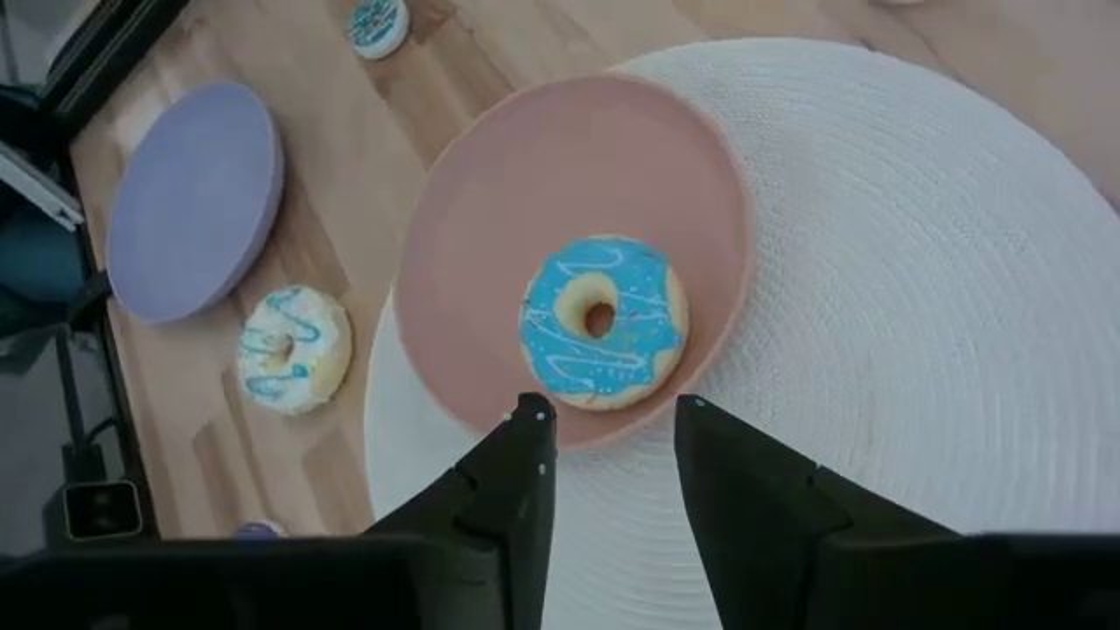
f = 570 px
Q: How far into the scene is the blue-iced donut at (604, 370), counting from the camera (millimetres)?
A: Close to 252 millimeters.
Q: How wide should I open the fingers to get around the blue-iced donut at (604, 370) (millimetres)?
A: I'd say 77 millimeters.
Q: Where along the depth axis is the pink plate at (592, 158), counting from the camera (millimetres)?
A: Roughly 310 millimeters from the viewpoint.
